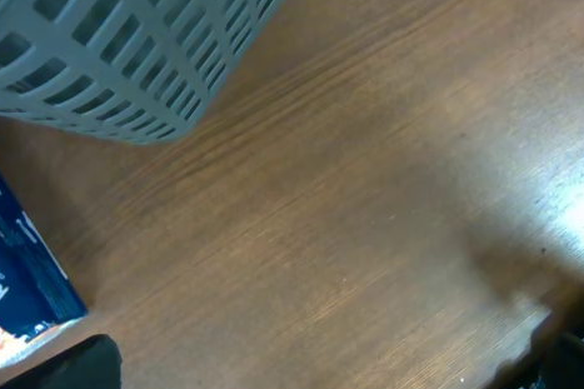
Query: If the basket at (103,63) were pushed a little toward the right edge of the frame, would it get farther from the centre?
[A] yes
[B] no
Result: B
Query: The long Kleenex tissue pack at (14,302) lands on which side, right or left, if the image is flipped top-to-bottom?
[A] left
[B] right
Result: A
